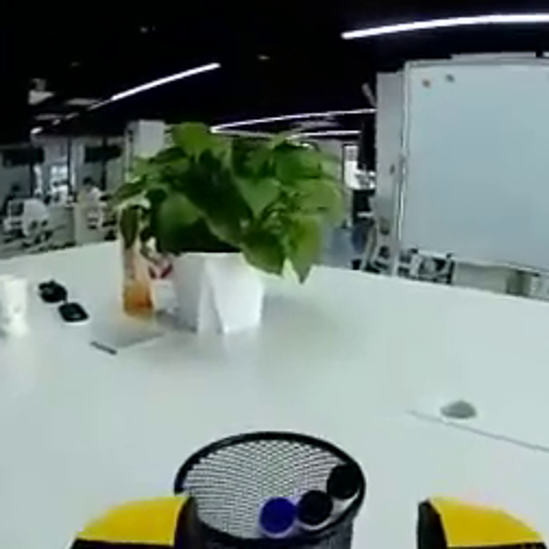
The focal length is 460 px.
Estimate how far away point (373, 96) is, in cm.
489.6
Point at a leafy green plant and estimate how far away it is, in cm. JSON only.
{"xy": [260, 199], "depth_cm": 59.4}
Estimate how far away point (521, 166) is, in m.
1.096
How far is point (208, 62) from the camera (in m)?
4.680
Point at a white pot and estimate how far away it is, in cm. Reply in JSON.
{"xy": [221, 288], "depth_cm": 68.4}
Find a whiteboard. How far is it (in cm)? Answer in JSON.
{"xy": [526, 151], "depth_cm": 107.9}
